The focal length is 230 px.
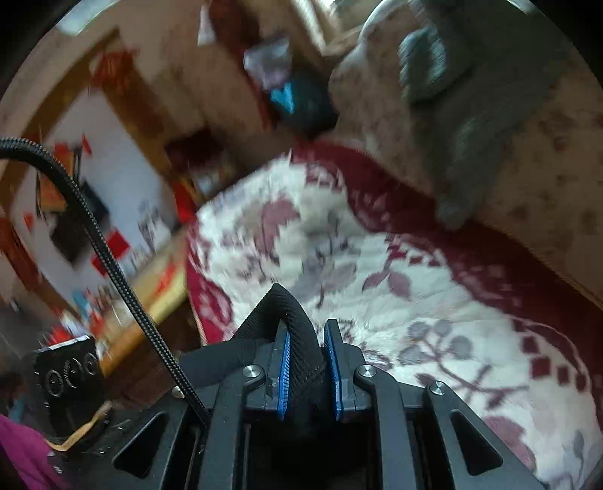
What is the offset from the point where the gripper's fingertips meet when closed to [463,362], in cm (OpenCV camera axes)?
(15.2, 5.4, 4.0)

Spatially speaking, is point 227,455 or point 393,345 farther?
point 393,345

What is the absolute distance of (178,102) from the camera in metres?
1.149

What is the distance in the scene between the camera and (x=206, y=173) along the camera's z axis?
1.202m

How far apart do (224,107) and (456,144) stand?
1.352 meters

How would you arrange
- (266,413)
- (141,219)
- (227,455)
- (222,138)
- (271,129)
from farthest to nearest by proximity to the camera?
(141,219) → (222,138) → (271,129) → (266,413) → (227,455)

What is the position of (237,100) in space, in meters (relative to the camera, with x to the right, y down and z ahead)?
(-0.373, -0.940, 1.030)

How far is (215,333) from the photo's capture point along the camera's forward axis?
401mm

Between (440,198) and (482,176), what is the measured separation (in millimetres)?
88

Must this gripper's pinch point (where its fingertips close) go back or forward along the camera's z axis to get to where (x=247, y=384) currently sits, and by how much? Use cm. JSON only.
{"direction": "back", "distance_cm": 5.9}

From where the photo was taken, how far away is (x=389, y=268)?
31.8cm

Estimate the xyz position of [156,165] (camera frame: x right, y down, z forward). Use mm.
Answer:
(-1163, -808, 1448)

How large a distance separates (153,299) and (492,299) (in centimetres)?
86.9

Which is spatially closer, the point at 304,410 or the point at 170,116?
the point at 304,410

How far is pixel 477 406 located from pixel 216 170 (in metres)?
1.455

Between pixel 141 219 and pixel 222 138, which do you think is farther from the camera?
pixel 141 219

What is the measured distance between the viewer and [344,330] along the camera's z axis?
0.266 m

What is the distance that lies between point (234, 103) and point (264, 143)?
1.038ft

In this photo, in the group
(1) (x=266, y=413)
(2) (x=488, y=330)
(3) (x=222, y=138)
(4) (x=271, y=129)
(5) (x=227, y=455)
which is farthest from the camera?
(3) (x=222, y=138)

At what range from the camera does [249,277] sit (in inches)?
17.02

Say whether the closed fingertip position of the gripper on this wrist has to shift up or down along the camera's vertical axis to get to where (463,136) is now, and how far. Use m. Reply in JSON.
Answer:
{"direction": "up", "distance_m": 0.216}

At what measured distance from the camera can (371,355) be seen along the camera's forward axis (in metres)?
0.218

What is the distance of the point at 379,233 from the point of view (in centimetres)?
40.7

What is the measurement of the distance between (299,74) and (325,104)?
17.1 centimetres

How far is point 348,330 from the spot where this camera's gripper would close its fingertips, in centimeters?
14.9

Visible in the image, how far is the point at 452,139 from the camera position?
25.6 cm

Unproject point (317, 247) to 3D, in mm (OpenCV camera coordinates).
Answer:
(27, -36, 432)
